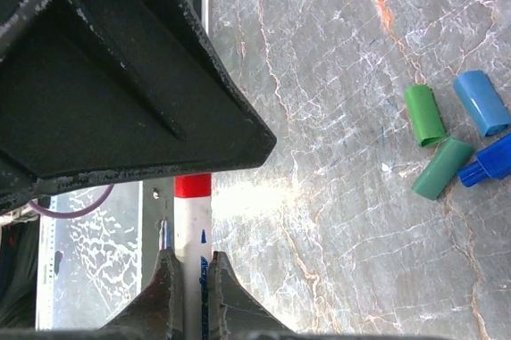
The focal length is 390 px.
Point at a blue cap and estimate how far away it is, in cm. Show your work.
Position in the image: (472, 85)
Endpoints: (464, 72), (499, 131)
Size in pixels = sqrt((499 - 464)**2 + (131 - 72)**2) = 69 px
Actual size ~ 3.1 cm
Distance from the camera = focal length * actual size / size in pixels = 390 * 3.1 / 69 = 17.5 cm
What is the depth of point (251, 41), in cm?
31.2
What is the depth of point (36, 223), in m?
0.94
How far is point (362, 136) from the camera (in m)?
0.23
